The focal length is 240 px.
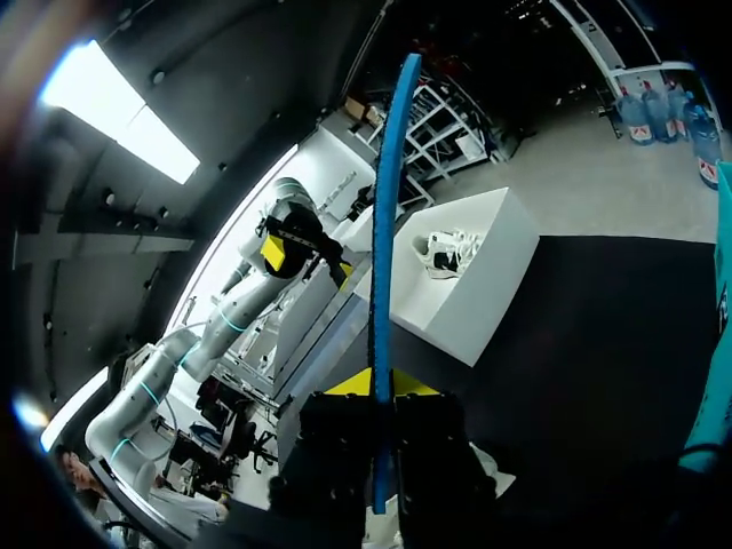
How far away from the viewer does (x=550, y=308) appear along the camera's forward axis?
0.325 m

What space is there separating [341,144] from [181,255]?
4014 millimetres

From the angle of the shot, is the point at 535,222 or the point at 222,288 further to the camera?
the point at 535,222

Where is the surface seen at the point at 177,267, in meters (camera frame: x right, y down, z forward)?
(-4.174, -0.293, 3.551)

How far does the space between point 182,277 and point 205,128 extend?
117.07 inches

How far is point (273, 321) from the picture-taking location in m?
4.068

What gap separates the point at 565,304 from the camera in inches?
11.95

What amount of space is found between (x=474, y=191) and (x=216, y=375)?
3.356m

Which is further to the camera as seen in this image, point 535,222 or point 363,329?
point 535,222

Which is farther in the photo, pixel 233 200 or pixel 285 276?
pixel 233 200

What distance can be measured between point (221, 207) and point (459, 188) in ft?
13.983

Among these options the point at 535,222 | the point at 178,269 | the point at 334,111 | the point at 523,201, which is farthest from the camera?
the point at 334,111

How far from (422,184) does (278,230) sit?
4679 millimetres

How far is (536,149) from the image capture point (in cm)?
204.3

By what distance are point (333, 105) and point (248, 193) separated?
253.5 centimetres

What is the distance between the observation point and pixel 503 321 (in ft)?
1.284

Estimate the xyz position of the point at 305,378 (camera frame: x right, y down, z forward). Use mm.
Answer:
(-385, 480, 1085)

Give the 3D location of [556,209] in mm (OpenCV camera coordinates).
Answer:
(1283, -531, 1386)

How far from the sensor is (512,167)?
2.249m

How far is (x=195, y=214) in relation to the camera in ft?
11.595

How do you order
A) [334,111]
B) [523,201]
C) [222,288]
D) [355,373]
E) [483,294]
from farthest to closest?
[334,111]
[523,201]
[222,288]
[355,373]
[483,294]

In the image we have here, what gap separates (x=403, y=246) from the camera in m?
0.688

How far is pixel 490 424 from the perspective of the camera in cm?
28.3
